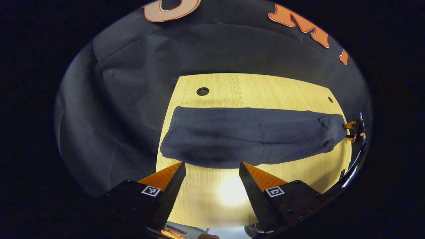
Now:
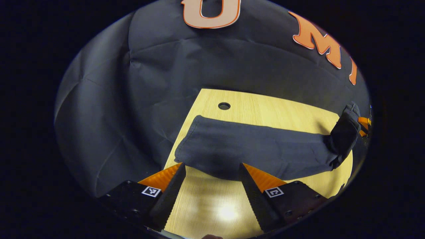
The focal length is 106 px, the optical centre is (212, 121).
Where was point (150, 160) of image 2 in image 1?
[149, 154]
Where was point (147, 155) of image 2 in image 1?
[145, 152]
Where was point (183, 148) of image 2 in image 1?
[166, 145]
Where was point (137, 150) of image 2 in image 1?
[134, 150]
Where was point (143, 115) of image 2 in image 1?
[130, 114]
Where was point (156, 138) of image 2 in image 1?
[149, 134]
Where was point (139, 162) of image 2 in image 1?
[140, 161]
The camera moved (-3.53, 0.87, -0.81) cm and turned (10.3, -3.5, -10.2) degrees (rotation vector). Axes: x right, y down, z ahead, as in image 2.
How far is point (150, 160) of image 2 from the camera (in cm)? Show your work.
Match in image 1: (149, 154)
Lens distortion: too large to triangulate
Estimated depth ≈ 64.6 cm
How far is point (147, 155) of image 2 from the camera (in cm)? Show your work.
Match in image 1: (145, 152)
Lens distortion: too large to triangulate
Estimated depth ≈ 62.8 cm
